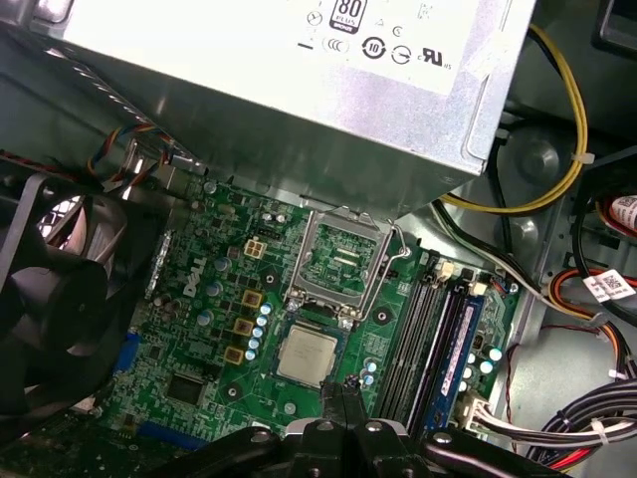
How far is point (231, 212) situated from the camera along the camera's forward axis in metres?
0.256

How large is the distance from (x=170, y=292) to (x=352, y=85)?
19.2 centimetres

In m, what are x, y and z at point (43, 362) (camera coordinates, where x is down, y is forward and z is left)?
(0.050, 0.162, 0.115)

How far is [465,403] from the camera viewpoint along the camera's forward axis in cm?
23.3

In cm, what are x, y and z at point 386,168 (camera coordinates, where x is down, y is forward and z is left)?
(-2.6, 13.7, -2.4)

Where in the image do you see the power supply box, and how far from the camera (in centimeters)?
(300, 89), 11.5 centimeters

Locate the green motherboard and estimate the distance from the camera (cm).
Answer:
(209, 298), 25.3 cm

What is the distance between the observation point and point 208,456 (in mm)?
92

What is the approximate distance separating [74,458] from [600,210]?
0.308m

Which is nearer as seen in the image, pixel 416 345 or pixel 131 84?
pixel 131 84

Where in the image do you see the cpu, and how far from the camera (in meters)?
(306, 356), 0.246 meters

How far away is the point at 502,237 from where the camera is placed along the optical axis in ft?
0.870

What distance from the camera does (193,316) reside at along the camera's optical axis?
0.253 metres

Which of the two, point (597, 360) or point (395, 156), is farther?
point (597, 360)

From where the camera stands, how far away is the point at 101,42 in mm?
115

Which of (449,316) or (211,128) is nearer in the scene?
(211,128)

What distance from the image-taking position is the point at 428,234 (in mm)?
264

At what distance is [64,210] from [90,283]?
44 millimetres

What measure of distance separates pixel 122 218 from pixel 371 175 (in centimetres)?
11.5

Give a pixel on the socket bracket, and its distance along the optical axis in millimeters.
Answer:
[342, 257], 255 millimeters

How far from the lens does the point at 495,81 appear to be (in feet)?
0.374
